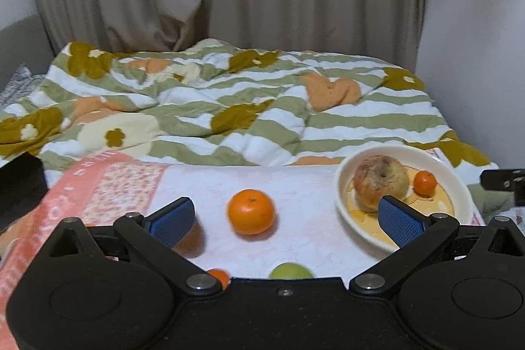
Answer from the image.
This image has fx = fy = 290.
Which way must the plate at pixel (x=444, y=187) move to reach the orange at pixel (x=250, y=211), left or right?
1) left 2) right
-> 1) left
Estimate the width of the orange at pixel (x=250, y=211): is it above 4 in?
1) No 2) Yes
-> 1) No
